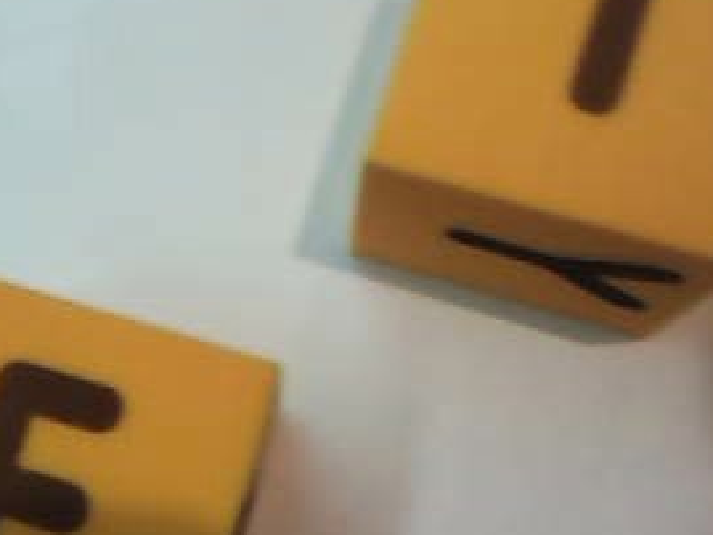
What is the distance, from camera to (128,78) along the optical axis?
8.37 inches

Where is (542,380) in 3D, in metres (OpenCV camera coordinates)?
(0.030, 0.018, 0.203)

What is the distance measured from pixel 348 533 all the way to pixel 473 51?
0.262ft

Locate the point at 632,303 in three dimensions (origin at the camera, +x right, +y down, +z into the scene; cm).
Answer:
(4.0, 0.5, 18.5)

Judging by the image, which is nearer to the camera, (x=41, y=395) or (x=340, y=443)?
(x=41, y=395)

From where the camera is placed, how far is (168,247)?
20.5 centimetres

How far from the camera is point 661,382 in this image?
0.204 m

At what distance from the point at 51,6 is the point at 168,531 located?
111mm

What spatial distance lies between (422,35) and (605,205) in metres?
0.033

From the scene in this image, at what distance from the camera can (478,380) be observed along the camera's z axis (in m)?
0.203

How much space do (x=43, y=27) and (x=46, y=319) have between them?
0.083 m

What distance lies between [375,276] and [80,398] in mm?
70

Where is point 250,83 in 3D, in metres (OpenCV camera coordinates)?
(-0.019, -0.033, 0.214)

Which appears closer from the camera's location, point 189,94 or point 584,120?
point 584,120

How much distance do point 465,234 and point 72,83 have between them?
3.17 inches

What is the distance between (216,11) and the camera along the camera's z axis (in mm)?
217

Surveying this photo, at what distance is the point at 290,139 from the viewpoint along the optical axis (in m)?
0.211

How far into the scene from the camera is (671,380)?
0.204m

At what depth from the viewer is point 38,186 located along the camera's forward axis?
0.679 ft

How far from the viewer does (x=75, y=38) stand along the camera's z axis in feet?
0.702

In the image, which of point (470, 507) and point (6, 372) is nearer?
point (6, 372)
